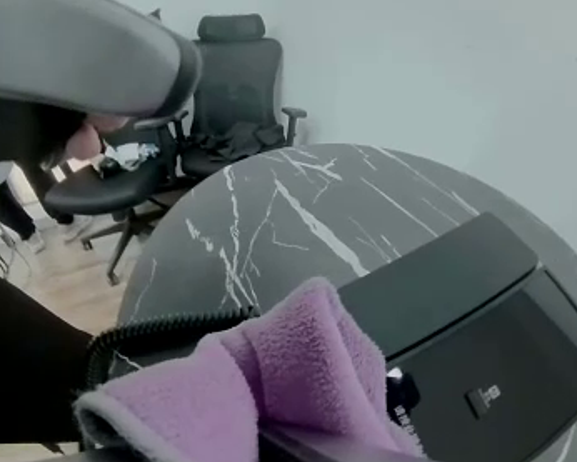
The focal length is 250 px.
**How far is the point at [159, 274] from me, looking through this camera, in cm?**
20.2 centimeters

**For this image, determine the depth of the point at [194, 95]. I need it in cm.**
127.4 centimeters

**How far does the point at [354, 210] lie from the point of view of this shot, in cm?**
32.7 centimeters

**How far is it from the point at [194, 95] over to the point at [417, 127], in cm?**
107.7 centimeters

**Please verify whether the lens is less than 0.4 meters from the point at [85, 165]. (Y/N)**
N

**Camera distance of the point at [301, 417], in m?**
0.087 meters

